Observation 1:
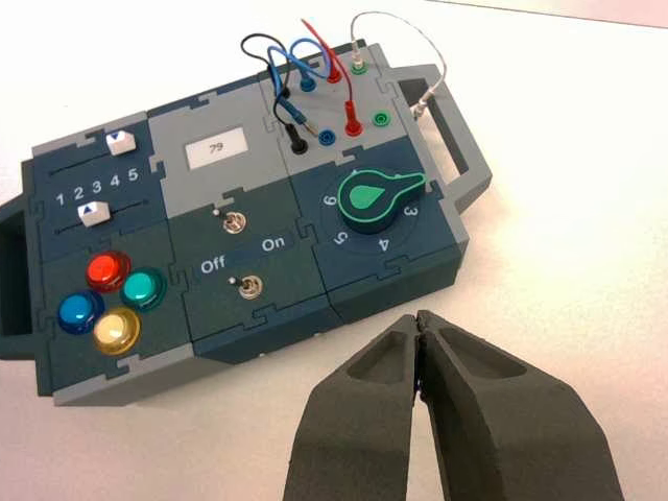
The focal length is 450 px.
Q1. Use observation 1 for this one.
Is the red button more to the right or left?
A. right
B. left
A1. B

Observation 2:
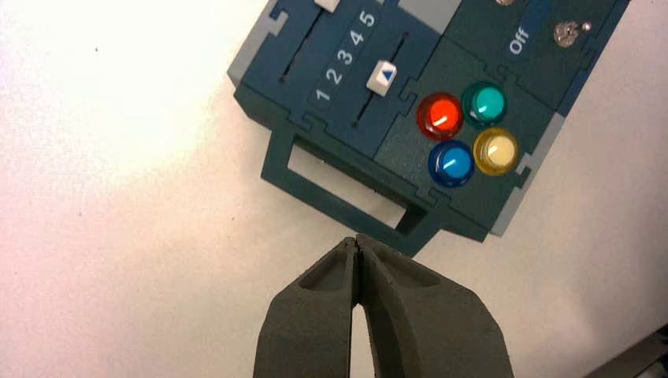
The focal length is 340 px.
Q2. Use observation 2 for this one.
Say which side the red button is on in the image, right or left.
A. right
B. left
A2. A

